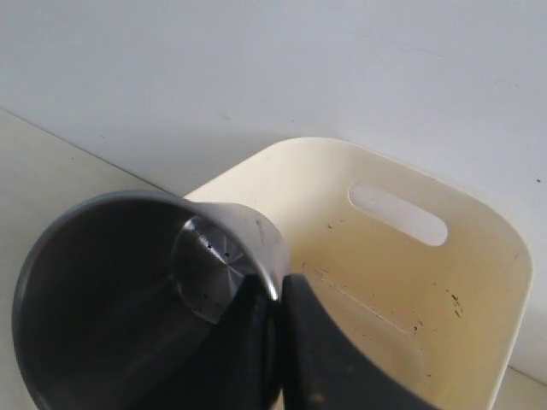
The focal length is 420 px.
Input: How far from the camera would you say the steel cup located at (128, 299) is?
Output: 151 mm
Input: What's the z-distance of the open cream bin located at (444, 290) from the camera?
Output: 307 mm
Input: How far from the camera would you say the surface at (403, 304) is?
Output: 343 mm
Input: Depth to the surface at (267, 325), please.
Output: 92 mm
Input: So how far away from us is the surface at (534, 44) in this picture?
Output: 219 mm
